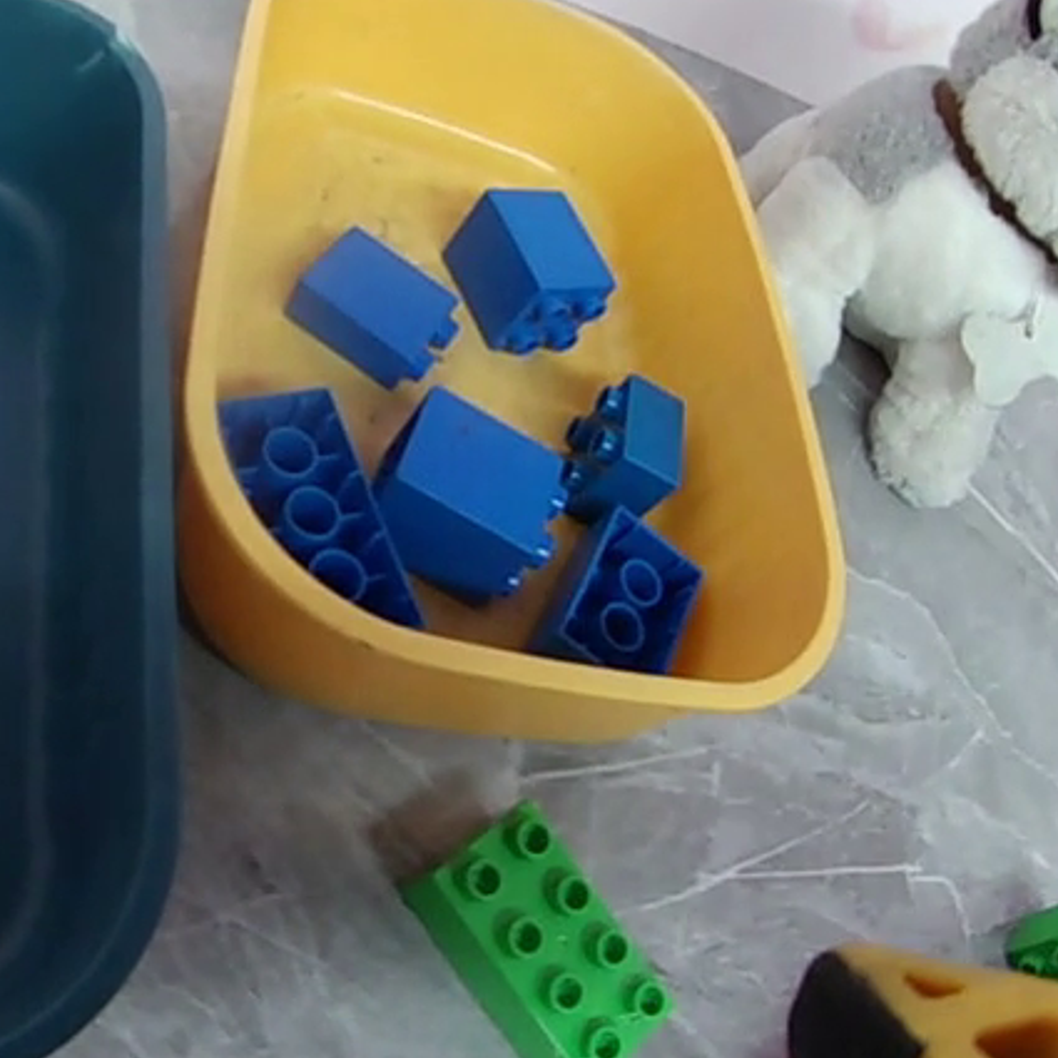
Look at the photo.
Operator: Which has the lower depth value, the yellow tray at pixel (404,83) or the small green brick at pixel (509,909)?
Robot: The small green brick
